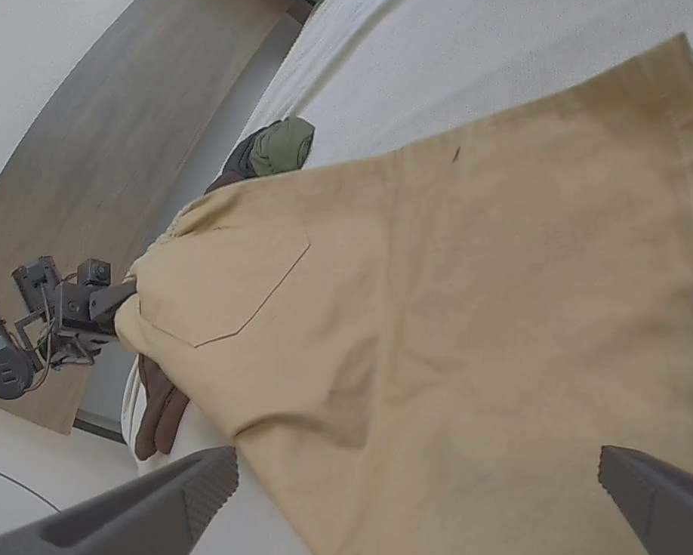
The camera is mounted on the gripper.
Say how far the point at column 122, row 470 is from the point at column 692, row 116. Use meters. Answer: Around 1.137 m.
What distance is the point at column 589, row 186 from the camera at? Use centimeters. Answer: 14.8 cm.
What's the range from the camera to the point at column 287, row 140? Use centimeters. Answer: Roughly 50.1 cm.
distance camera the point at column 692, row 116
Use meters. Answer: Looks like 0.113 m.
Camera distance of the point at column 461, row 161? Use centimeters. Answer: Somewhere near 21.9 cm.
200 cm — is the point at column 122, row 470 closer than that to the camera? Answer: Yep.
